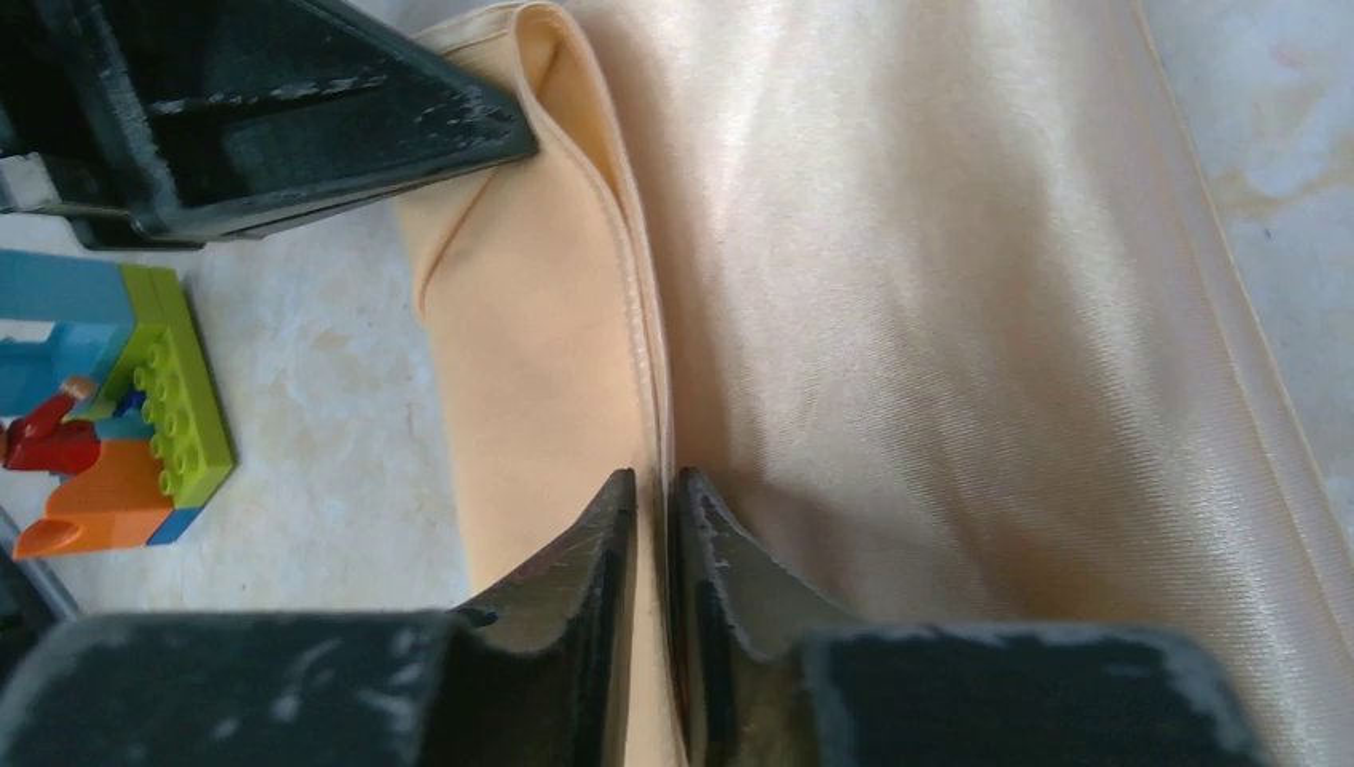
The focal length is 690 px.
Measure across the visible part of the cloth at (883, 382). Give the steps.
Real size ≈ 17.7 cm
Edges: (439, 382), (1278, 382)
Size in the image = 1278 − 439 = 839 px
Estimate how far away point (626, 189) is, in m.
0.15
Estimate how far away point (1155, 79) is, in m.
0.11
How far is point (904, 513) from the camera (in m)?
0.13
